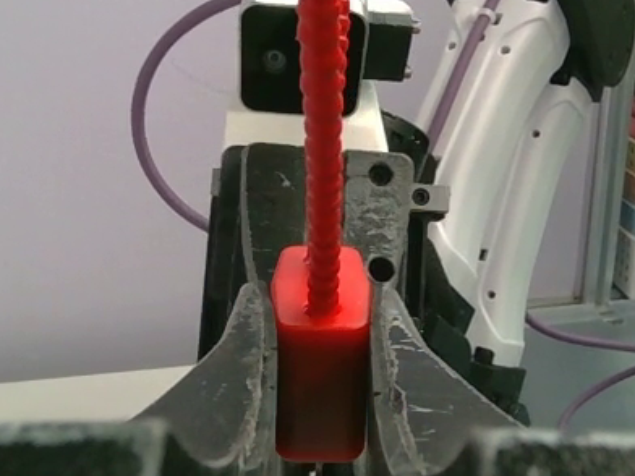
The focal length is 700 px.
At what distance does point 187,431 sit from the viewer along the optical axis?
7.6cm

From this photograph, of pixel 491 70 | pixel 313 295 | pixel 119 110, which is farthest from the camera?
pixel 119 110

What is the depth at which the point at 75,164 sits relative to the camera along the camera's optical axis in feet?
2.335

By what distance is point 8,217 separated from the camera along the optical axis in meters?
0.724

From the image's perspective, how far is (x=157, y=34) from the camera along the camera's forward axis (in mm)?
674

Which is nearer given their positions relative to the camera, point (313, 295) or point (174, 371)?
point (313, 295)

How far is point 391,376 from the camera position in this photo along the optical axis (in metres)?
0.095

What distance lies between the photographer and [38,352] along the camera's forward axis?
2.568ft

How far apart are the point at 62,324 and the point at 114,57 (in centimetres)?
29.9

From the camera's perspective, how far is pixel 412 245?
239mm

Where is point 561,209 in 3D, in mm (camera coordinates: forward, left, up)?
(787, -279, 33)

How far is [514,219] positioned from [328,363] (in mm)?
347

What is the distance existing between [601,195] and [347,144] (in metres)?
0.620

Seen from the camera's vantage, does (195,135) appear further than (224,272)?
Yes

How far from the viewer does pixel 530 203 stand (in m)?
0.442

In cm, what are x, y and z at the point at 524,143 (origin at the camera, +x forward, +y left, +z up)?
(43.9, -13.2, 6.1)

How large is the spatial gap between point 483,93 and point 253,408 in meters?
0.333

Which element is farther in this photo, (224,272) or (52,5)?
(52,5)

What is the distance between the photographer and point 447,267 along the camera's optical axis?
1.196 feet

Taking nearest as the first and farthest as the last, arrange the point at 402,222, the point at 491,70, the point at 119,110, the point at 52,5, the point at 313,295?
1. the point at 313,295
2. the point at 402,222
3. the point at 491,70
4. the point at 52,5
5. the point at 119,110

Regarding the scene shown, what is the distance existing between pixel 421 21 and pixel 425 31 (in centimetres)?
1.0

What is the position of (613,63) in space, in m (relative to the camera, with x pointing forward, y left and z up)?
(0.435, -0.190, 0.112)

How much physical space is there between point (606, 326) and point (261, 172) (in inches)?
26.43
